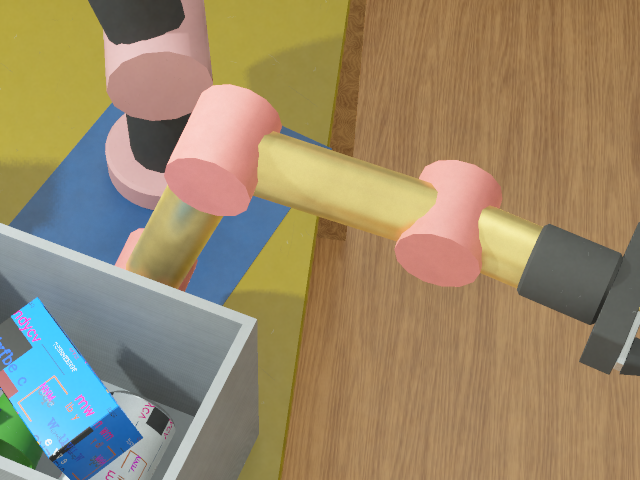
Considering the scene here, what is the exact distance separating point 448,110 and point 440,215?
5.539 feet

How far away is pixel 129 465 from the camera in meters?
1.188

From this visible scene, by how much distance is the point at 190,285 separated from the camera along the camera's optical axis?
1.377 metres

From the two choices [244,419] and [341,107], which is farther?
[341,107]

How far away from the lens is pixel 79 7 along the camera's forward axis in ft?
5.217

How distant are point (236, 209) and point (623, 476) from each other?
142.9 centimetres

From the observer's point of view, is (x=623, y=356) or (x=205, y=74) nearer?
(x=623, y=356)

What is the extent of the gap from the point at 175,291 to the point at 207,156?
0.177m

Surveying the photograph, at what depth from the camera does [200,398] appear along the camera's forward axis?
4.102 ft

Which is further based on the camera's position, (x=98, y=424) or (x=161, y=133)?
(x=161, y=133)

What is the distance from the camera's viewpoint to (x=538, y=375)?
7.719 ft

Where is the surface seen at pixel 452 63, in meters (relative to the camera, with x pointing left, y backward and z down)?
(-0.275, -2.754, -0.367)

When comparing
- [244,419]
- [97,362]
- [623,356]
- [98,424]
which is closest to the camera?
[623,356]

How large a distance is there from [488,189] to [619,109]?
1.734m

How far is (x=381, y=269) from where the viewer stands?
2.467 meters

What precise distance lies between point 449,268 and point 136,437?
312 mm

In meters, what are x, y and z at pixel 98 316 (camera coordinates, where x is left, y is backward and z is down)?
(0.200, -1.197, 0.069)

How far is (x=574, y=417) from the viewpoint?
2.309 metres

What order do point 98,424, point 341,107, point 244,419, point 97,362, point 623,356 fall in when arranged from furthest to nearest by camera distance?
point 341,107 > point 97,362 > point 244,419 > point 98,424 > point 623,356

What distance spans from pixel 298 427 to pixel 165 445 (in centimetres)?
106.7

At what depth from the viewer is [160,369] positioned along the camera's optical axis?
1234 mm

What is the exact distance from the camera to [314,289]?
2.438 meters

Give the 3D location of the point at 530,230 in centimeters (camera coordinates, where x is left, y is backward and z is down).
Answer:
(-16.3, -102.8, -0.7)
